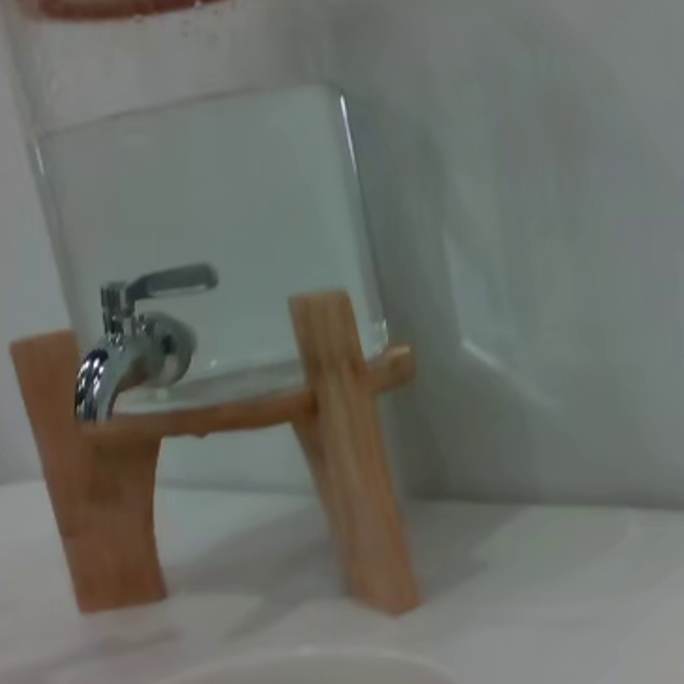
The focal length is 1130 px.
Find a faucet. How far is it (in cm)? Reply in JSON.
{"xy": [133, 330], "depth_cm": 48.5}
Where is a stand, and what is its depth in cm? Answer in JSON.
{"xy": [349, 475], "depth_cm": 49.3}
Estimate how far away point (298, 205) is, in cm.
50.1
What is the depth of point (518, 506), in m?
0.63
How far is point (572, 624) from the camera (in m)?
0.46
